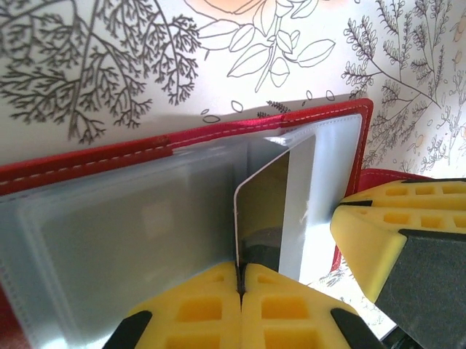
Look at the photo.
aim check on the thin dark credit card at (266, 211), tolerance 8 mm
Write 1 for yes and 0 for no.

0

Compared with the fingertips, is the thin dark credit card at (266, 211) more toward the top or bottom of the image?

top

